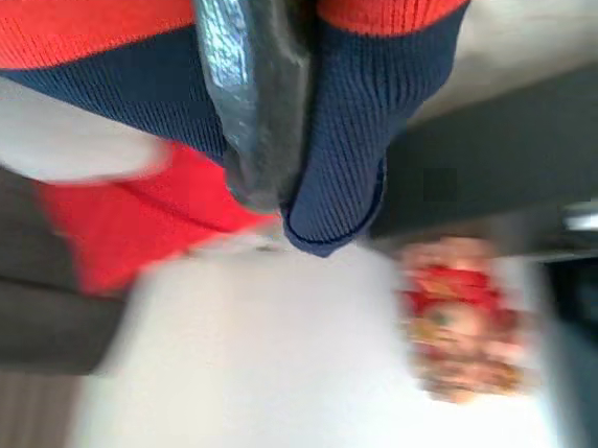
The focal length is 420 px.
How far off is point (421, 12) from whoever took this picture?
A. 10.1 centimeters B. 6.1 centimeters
B.
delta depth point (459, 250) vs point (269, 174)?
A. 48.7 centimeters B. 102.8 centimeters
B.
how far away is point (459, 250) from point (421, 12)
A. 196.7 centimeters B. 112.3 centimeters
B.
